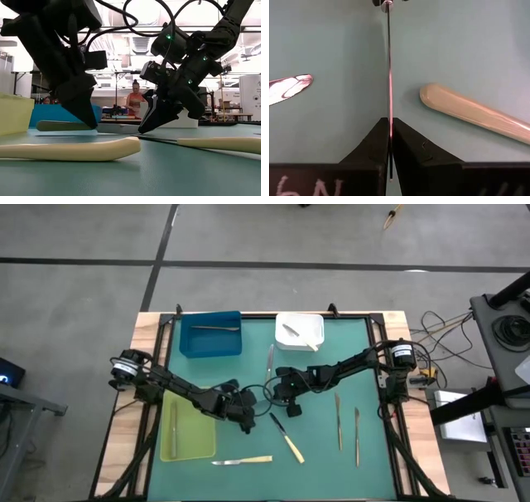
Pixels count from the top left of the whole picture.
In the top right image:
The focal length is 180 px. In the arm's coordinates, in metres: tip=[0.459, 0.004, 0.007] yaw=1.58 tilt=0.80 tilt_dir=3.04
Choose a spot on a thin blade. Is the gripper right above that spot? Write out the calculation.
Thin blade: at (389, 65)
Spot straight below the gripper: (392, 127)
Gap right in the picture: about -0.002 m
Gap up in the picture: about 0.044 m
Picture right, in the arm's axes = (cos(yaw), sin(yaw)) = (cos(1.58), sin(1.58)) = (-0.009, 1.000)
Picture up, in the arm's axes = (-sin(yaw), cos(yaw)) = (-1.000, -0.009)
Move = gap right * picture right + gap up * picture up = -0.002 * (-0.009, 1.000) + 0.044 * (-1.000, -0.009) = (-0.044, -0.002) m
New position = tip + move = (0.459, 0.004) + (-0.044, -0.002) = (0.415, 0.002) m
Length of the move = sqrt((-0.044)^2 + (-0.002)^2) = 0.044 m
Lined up (within 0.02 m)? 0.044 >= 0.02, so no
